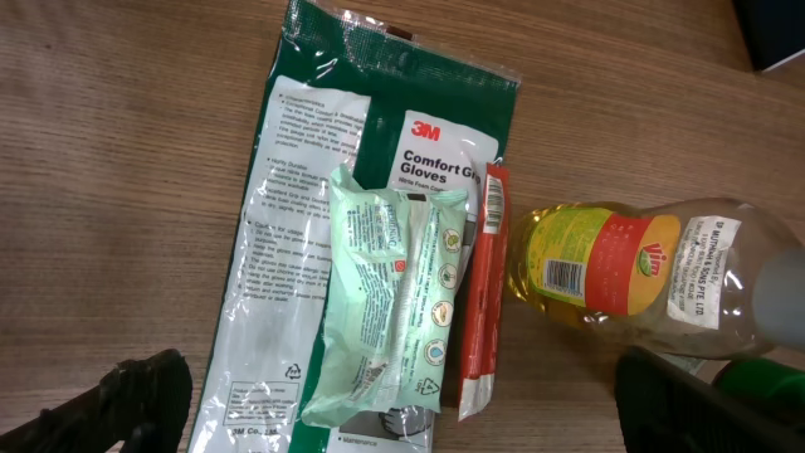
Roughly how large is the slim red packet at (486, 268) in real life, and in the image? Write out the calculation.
Real size ~ 14.2 cm
Edges: (472, 414), (497, 166)
Apparent size = sqrt((497 - 472)**2 + (414 - 166)**2) = 249 px
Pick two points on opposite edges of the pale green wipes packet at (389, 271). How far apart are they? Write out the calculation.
Real size ~ 10.7 cm
Edges: (372, 409), (399, 192)
Apparent size = sqrt((399 - 372)**2 + (409 - 192)**2) = 219 px
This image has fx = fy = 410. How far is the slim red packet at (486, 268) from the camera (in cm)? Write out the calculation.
Depth = focal length * real size / apparent size = 410 * 14.2 / 249 = 23.4 cm
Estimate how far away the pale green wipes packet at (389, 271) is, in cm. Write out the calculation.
Depth = focal length * real size / apparent size = 410 * 10.7 / 219 = 20.0 cm
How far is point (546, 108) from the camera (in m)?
0.260
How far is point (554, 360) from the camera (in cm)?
26.4
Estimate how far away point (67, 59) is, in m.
0.199
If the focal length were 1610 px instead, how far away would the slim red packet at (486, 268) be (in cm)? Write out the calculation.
Depth = focal length * real size / apparent size = 1610 * 14.2 / 249 = 91.8 cm
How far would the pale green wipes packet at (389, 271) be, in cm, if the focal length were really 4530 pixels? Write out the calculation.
Depth = focal length * real size / apparent size = 4530 * 10.7 / 219 = 221.3 cm
